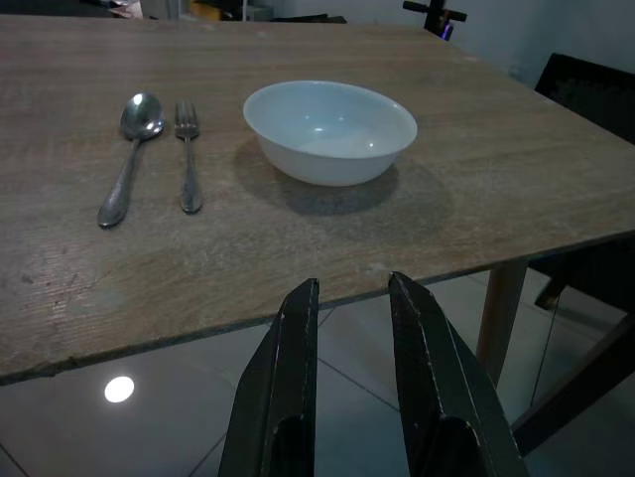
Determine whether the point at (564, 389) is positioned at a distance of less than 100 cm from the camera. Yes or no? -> yes
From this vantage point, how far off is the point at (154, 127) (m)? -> 0.356 m
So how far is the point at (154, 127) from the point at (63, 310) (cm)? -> 20.0 cm
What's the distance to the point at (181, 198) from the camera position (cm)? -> 29.4 cm
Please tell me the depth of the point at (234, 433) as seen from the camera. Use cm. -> 6.5 cm
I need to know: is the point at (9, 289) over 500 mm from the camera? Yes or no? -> no
